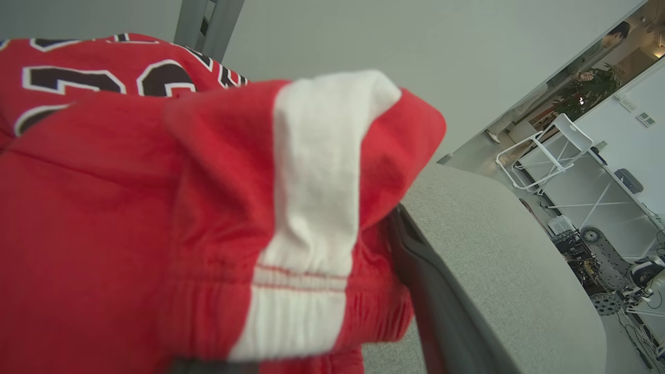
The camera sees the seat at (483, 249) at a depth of 37.8 centimeters.
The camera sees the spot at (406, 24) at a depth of 52.3 centimeters.
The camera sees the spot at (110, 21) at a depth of 35.8 centimeters.
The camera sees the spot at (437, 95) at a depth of 74.3 centimeters.
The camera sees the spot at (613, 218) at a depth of 253.7 centimeters.
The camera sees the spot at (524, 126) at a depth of 356.2 centimeters.
